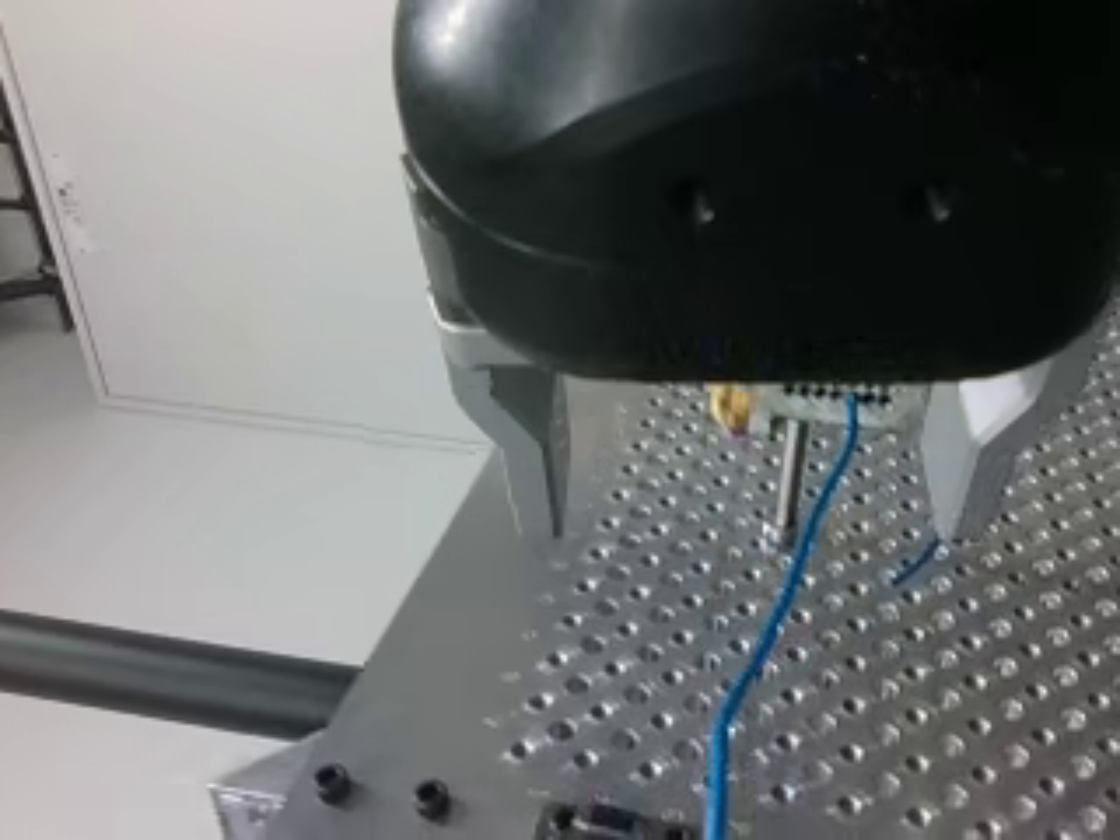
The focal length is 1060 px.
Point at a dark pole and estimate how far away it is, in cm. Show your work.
Location: (197, 684)
Edges: (126, 710), (138, 634)
Apparent size = sqrt((138 - 126)^2 + (710 - 634)^2) = 77 px
True size ≈ 2.7 cm
Depth = focal length * true size / apparent size = 1060 * 2.7 / 77 = 37.2 cm
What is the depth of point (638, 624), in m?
0.379
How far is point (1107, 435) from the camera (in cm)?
50.3
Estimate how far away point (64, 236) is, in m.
1.593
